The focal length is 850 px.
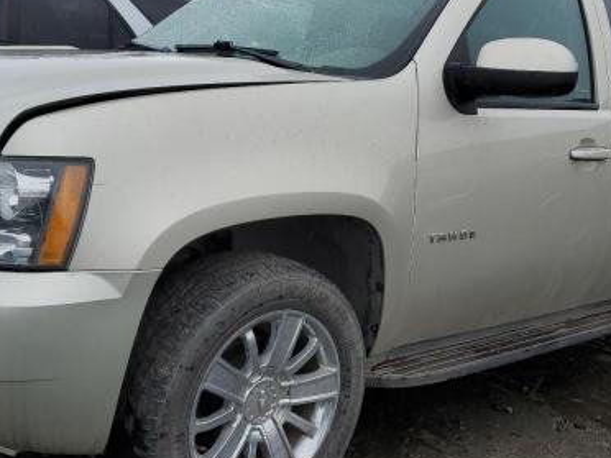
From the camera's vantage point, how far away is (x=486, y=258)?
9.70ft

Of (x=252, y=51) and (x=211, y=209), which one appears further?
(x=252, y=51)

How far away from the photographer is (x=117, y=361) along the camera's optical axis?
2057mm

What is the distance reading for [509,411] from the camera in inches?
144

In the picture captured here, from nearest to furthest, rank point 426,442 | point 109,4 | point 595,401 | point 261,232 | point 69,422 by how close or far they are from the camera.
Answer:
point 69,422
point 261,232
point 426,442
point 595,401
point 109,4

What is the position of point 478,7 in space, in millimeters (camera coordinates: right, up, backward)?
(600, 769, -2975)

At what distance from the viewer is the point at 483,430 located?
3.42 m

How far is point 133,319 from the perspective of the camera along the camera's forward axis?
2057 millimetres

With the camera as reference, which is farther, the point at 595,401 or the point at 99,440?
the point at 595,401

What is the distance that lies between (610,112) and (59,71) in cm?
218

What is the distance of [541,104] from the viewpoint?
10.3 ft

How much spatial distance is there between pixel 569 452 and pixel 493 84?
1.53 meters

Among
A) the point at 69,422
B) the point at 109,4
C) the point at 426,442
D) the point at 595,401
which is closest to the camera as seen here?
the point at 69,422

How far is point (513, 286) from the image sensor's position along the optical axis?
3145 mm

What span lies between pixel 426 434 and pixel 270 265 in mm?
1303

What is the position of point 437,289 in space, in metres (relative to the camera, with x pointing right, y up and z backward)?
(0.44, -0.20, -2.85)

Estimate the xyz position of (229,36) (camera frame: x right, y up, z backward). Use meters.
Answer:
(-0.29, 0.72, -3.19)

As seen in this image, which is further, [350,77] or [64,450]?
[350,77]

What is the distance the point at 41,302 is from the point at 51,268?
91 millimetres

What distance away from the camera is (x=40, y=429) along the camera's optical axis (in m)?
2.06

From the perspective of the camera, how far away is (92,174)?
199 centimetres

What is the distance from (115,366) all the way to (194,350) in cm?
21

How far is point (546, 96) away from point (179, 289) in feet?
4.88
